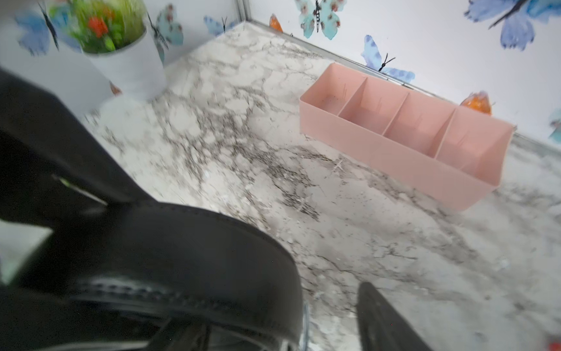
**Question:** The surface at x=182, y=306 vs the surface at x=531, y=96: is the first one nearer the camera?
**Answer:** yes

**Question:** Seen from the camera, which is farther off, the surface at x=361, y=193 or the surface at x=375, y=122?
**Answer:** Seen from the camera, of the surface at x=361, y=193 and the surface at x=375, y=122 the further one is the surface at x=375, y=122.

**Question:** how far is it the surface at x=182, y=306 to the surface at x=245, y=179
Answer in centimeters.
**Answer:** The actual distance between the surface at x=182, y=306 and the surface at x=245, y=179 is close to 31.5 cm.

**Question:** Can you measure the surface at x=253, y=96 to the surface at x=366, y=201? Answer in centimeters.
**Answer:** Measured in 3D, the distance from the surface at x=253, y=96 to the surface at x=366, y=201 is 31.4 cm.

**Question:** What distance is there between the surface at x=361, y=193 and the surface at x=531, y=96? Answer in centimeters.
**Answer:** The distance separating the surface at x=361, y=193 and the surface at x=531, y=96 is roughly 32.5 cm.

